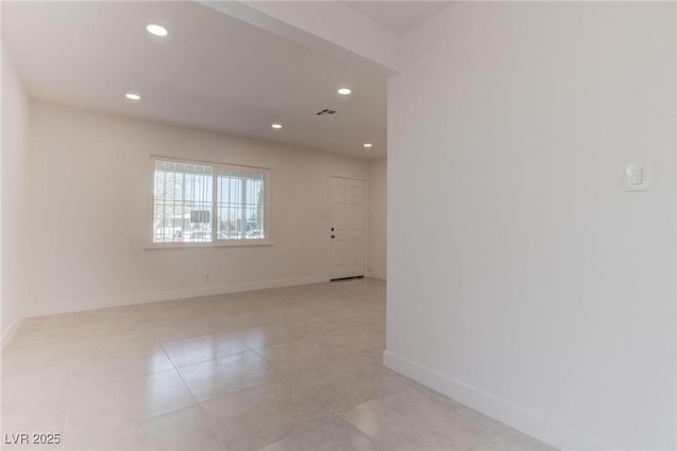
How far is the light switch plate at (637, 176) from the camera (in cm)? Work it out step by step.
Edges: (636, 163), (636, 190)
Actual size: about 12.4 cm
Size in the image = 190 - 163 = 27 px
Focal length: about 330 px
Distance = focal length * actual size / size in the image = 330 * 12.4 / 27 = 151.6 cm
